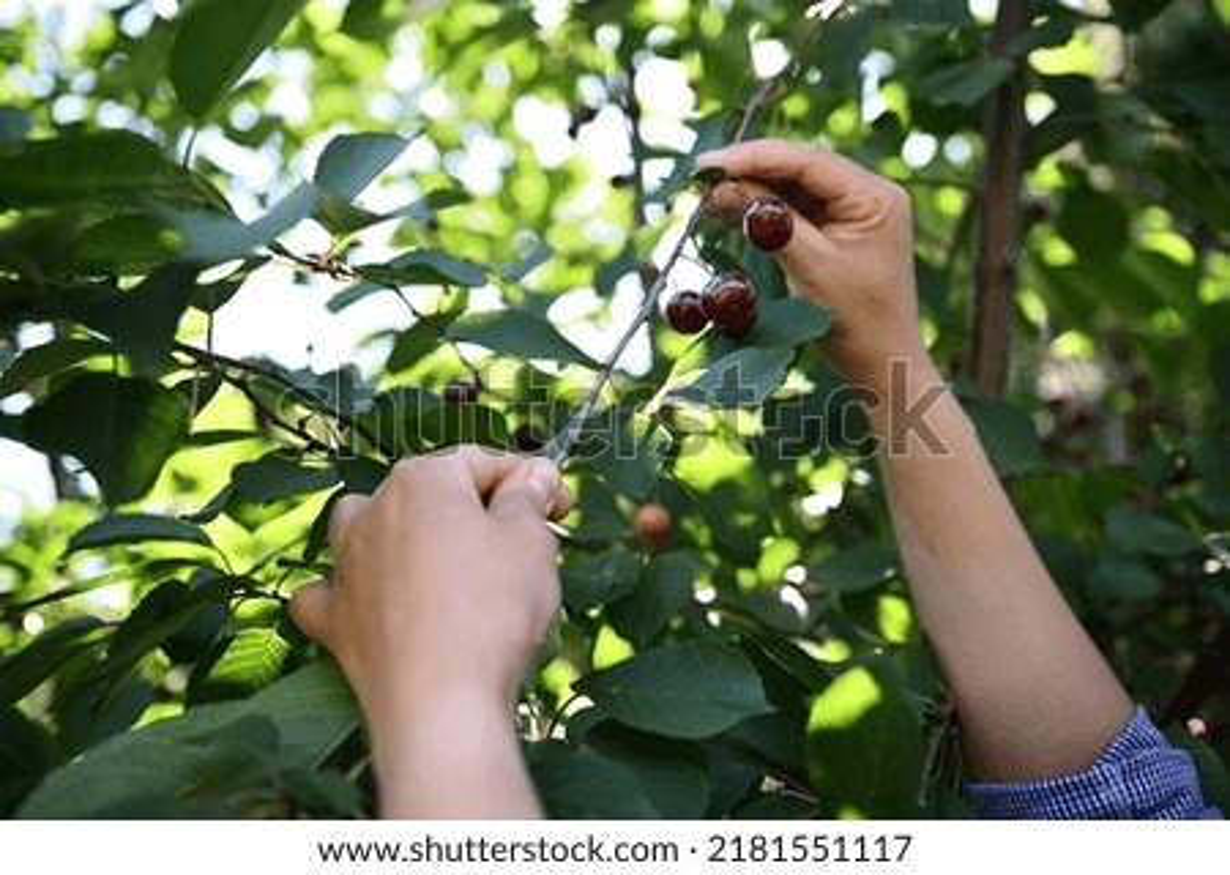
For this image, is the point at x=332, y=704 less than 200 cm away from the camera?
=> Yes
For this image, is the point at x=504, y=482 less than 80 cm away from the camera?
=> No
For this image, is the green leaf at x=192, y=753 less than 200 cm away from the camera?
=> Yes
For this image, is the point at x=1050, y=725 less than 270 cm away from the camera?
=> Yes
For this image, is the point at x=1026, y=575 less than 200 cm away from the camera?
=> Yes
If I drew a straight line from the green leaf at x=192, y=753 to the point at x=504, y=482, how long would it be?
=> About 8.2 in
